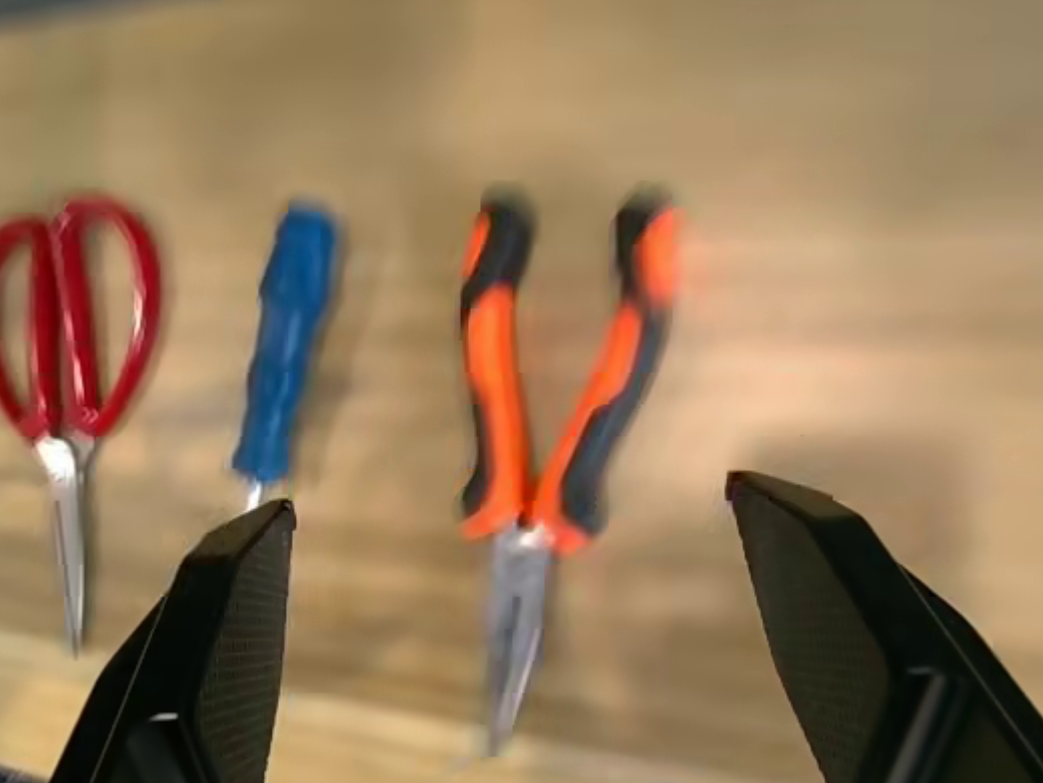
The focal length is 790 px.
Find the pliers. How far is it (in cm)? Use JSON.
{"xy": [549, 517], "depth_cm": 20.5}
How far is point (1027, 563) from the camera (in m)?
0.174
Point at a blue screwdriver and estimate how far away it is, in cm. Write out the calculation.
Location: (295, 287)
Opposite edges: (250, 483), (315, 206)
Size in pixels = √((315 - 250)² + (483 - 206)²) = 285 px
Actual size ≈ 8.3 cm
Distance from the camera = focal length × actual size / size in pixels = 790 × 8.3 / 285 = 23.0 cm
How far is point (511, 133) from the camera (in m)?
0.219
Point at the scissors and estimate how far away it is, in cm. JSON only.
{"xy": [61, 419], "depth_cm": 27.4}
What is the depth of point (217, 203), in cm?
25.5
